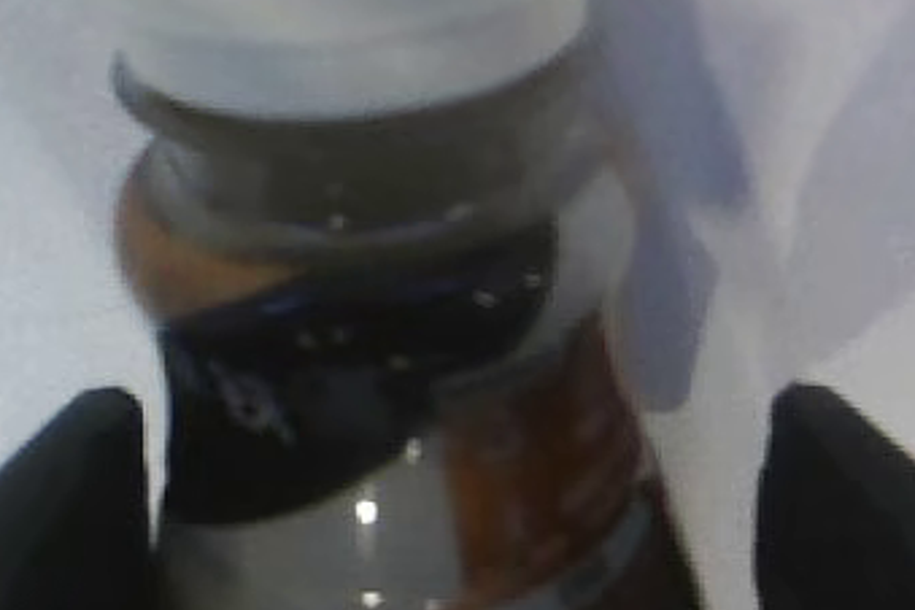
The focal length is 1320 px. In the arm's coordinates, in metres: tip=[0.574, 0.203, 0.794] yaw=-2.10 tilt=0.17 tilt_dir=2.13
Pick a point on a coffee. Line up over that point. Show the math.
Coffee: pixel (379, 476)
Where the gripper would land: (456, 484)
Gap right in the image ≈ -0.003 m
Gap up in the image ≈ 0.026 m
Image right, in the arm's axes = (cos(yaw), sin(yaw)) = (cos(-2.10), sin(-2.10)) = (-0.505, -0.863)
Image up, in the arm's axes = (-sin(yaw), cos(yaw)) = (0.863, -0.505)
Move = gap right × image right + gap up × image up = -0.003 × (-0.505, -0.863) + 0.026 × (0.863, -0.505) = (0.024, -0.011) m
Target = tip + move = (0.574, 0.203) + (0.024, -0.011) = (0.598, 0.192) m
Distance to move = √(0.024² + (-0.011)²) = 0.026 m
Lined up to begin with (within 0.02 m)? 0.026 ≥ 0.02, so no
